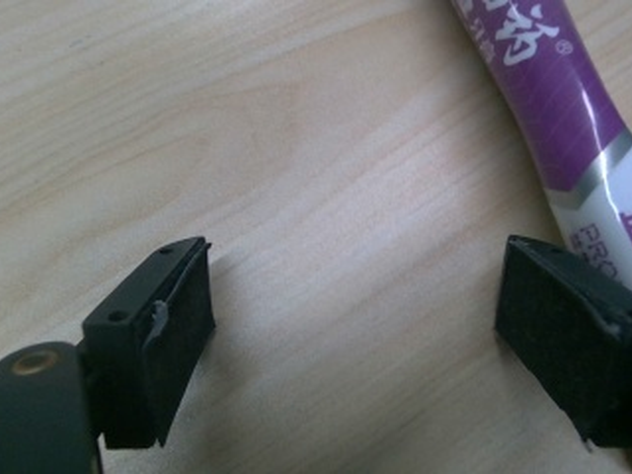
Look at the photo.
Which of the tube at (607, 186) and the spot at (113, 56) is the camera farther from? The spot at (113, 56).
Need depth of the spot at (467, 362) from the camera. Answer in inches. 4.0in.
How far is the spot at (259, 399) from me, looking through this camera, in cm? 9.9cm.
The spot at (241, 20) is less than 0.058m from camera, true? Nope.
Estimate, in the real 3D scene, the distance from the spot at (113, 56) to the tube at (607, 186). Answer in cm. 13.1cm.
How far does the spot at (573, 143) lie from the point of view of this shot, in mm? 89mm.
